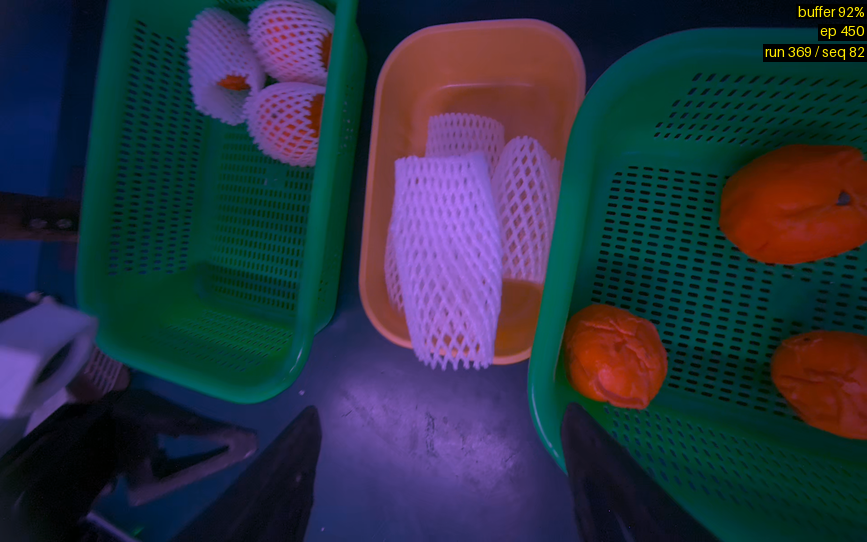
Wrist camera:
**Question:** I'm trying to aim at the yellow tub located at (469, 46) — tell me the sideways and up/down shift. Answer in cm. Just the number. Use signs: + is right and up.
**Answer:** 2.8, 12.1

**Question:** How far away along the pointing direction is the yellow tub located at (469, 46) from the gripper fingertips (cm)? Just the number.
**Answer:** 24.7

